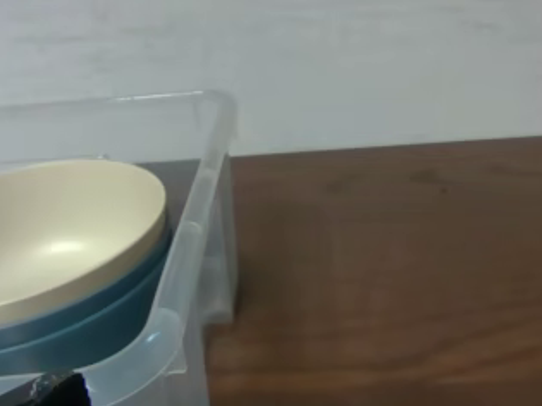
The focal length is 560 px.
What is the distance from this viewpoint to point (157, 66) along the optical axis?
566mm

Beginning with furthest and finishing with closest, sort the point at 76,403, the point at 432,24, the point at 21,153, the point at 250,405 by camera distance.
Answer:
the point at 432,24 → the point at 21,153 → the point at 250,405 → the point at 76,403

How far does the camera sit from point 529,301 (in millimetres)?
354

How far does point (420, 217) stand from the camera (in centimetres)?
47.0

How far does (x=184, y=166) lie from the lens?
0.402m

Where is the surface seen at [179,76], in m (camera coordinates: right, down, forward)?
(-0.087, -0.124, 0.570)

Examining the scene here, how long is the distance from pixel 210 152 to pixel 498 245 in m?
0.244

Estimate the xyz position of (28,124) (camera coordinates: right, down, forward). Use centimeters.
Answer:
(-16.3, -5.3, 40.8)

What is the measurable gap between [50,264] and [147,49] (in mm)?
253

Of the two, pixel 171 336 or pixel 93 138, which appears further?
pixel 93 138

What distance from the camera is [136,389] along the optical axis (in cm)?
16.7

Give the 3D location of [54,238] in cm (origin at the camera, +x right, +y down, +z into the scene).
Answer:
(-14.2, 2.4, 39.4)

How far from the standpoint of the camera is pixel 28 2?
0.553m

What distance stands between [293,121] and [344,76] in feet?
0.235

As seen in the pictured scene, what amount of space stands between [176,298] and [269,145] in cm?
42.2

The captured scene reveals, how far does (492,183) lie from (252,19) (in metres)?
0.274

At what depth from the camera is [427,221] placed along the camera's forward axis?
463 millimetres

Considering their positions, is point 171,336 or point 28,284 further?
point 28,284

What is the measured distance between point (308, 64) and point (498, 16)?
0.189 m

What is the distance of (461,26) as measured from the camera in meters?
0.523

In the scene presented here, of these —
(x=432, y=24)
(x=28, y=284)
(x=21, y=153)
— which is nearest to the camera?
(x=28, y=284)

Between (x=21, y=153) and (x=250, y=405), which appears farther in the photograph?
(x=21, y=153)

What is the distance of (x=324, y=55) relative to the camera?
54.7 cm
